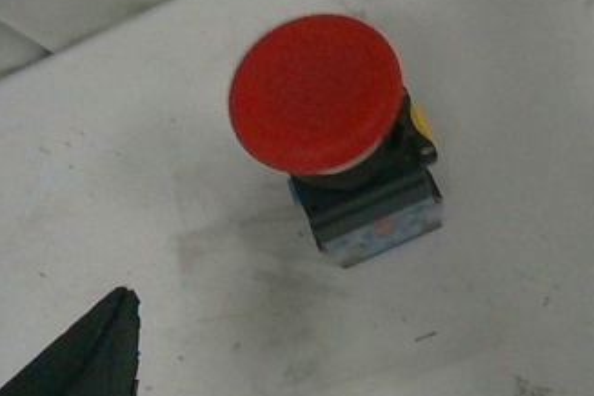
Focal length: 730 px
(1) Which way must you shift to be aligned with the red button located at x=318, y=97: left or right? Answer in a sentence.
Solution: Relative to the gripper, the red button located at x=318, y=97 is on the left.
